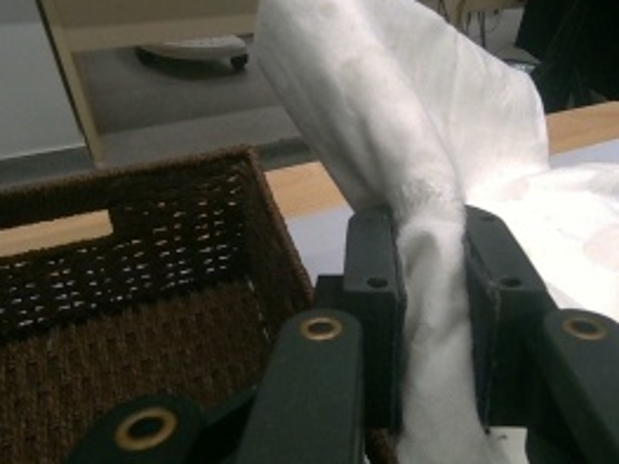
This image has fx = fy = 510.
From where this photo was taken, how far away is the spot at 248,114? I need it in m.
1.723
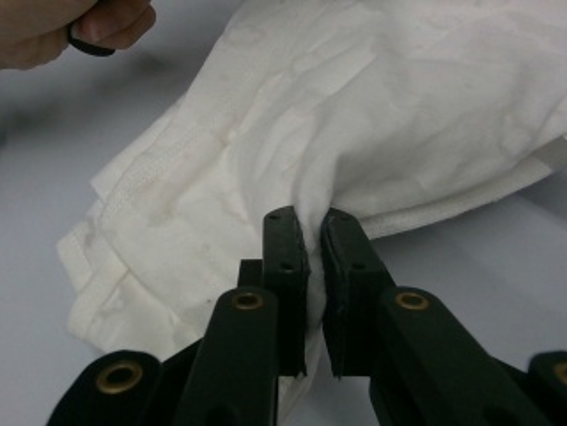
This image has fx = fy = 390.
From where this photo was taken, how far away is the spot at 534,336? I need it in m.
0.118
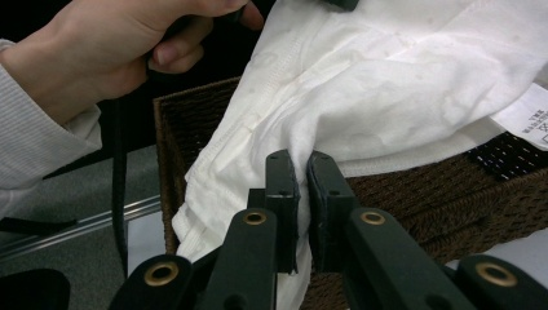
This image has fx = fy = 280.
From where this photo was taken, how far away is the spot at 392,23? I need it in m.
0.157
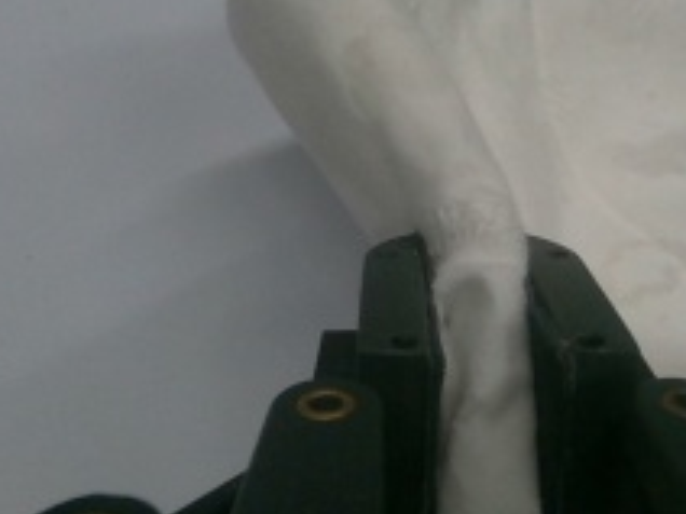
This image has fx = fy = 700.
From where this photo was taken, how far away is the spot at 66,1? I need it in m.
0.170
